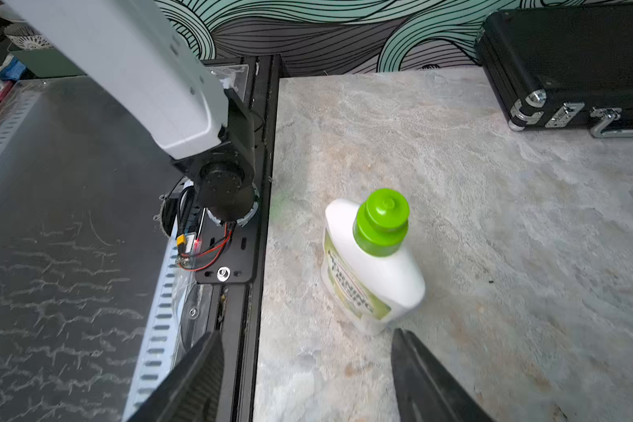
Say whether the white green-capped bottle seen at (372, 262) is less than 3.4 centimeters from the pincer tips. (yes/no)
no

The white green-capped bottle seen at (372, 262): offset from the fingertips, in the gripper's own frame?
4.2 centimeters to the right, 2.2 centimeters down, 6.8 centimeters forward

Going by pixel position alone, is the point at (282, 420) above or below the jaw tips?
below

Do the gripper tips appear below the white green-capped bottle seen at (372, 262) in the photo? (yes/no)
yes

